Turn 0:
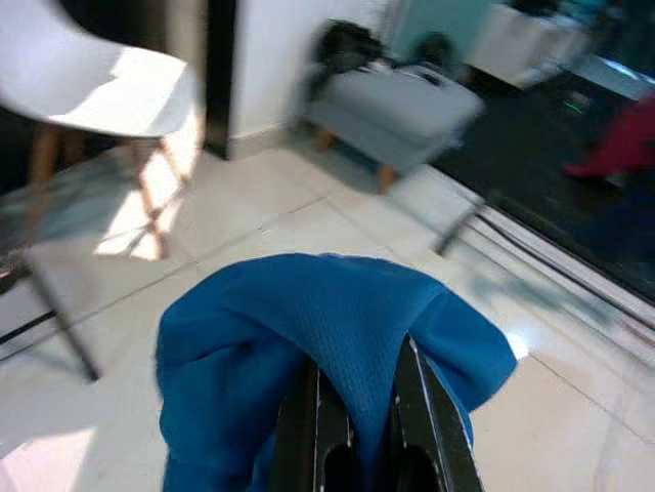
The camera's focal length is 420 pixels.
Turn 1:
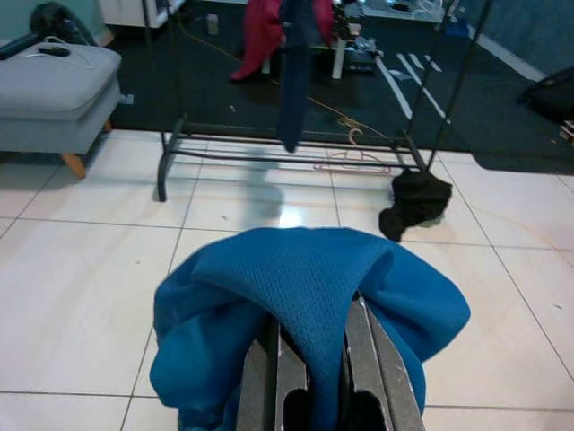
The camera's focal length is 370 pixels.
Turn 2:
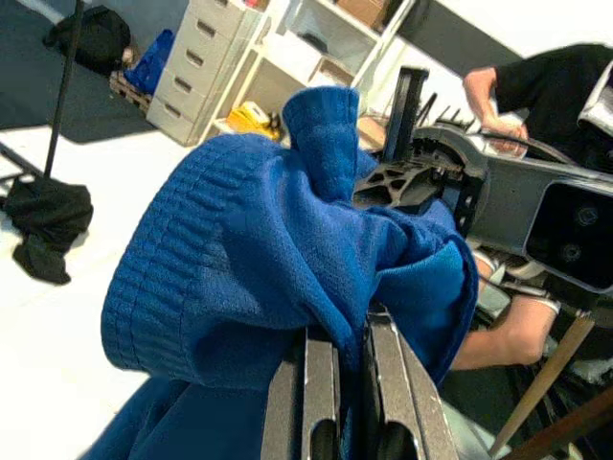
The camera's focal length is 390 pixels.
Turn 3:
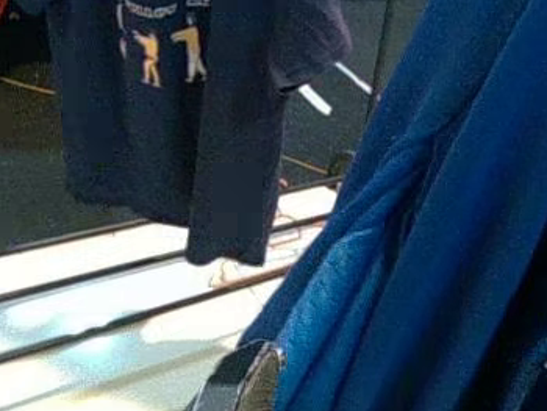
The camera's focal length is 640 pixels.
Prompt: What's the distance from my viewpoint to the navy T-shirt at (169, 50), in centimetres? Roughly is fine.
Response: 70 cm

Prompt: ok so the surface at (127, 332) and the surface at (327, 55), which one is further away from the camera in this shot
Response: The surface at (127, 332)

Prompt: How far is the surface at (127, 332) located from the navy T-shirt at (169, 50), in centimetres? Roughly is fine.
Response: 51 cm

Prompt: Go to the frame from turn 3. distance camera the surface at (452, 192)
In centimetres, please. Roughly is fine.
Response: 10 cm

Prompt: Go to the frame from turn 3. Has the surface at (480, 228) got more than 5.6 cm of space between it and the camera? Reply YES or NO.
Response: YES

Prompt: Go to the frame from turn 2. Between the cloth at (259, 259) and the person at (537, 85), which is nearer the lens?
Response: The cloth

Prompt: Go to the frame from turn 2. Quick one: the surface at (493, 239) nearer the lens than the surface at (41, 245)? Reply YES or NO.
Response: YES

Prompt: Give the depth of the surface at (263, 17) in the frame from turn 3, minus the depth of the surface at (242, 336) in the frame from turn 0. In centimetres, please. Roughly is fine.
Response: 53 cm

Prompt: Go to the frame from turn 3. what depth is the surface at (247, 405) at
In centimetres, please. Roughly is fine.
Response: 9 cm

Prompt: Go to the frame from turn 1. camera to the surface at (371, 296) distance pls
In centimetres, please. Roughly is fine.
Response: 11 cm

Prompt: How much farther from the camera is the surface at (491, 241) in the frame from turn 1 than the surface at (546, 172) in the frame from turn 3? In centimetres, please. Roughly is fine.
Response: 115 cm

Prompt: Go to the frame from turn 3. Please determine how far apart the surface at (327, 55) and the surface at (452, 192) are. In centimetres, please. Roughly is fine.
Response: 55 cm

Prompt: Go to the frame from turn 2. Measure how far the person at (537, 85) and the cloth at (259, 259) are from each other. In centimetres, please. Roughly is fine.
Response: 119 cm

